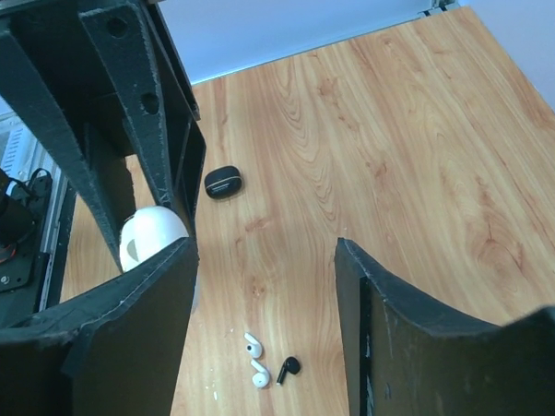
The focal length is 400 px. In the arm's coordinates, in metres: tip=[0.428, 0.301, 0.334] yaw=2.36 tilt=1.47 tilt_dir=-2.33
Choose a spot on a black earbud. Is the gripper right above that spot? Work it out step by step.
Black earbud: at (289, 367)
Where the gripper would land: (326, 388)
Offset right in the image ≈ -0.037 m
Offset up in the image ≈ 0.019 m
Image right, in the arm's axes = (cos(yaw), sin(yaw)) = (cos(2.36), sin(2.36)) = (-0.710, 0.704)
Image up, in the arm's axes = (-sin(yaw), cos(yaw)) = (-0.704, -0.710)
Move = offset right · image right + offset up · image up = -0.037 · (-0.710, 0.704) + 0.019 · (-0.704, -0.710) = (0.013, -0.040) m
Target = tip + move = (0.428, 0.301) + (0.013, -0.040) = (0.441, 0.261) m
Length of the move = √(0.013² + (-0.040)²) = 0.042 m
Lined up (within 0.02 m)? 0.042 ≥ 0.02, so no
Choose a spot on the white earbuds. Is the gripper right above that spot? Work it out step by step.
White earbuds: at (261, 379)
Where the gripper would land: (326, 388)
Offset right in the image ≈ -0.067 m
Offset up in the image ≈ 0.008 m
Image right, in the arm's axes = (cos(yaw), sin(yaw)) = (cos(2.36), sin(2.36)) = (-0.710, 0.704)
Image up, in the arm's axes = (-sin(yaw), cos(yaw)) = (-0.704, -0.710)
Move = offset right · image right + offset up · image up = -0.067 · (-0.710, 0.704) + 0.008 · (-0.704, -0.710) = (0.042, -0.053) m
Target = tip + move = (0.428, 0.301) + (0.042, -0.053) = (0.470, 0.248) m
Length of the move = √(0.042² + (-0.053)²) = 0.068 m
Lined up (within 0.02 m)? 0.068 ≥ 0.02, so no
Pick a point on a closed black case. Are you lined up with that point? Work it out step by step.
Closed black case: at (222, 181)
Where the gripper would land: (326, 388)
Offset right in the image ≈ -0.126 m
Offset up in the image ≈ 0.265 m
Image right, in the arm's axes = (cos(yaw), sin(yaw)) = (cos(2.36), sin(2.36)) = (-0.710, 0.704)
Image up, in the arm's axes = (-sin(yaw), cos(yaw)) = (-0.704, -0.710)
Move = offset right · image right + offset up · image up = -0.126 · (-0.710, 0.704) + 0.265 · (-0.704, -0.710) = (-0.097, -0.277) m
Target = tip + move = (0.428, 0.301) + (-0.097, -0.277) = (0.331, 0.024) m
Length of the move = √((-0.097)² + (-0.277)²) = 0.293 m
Lined up (within 0.02 m)? 0.293 ≥ 0.02, so no
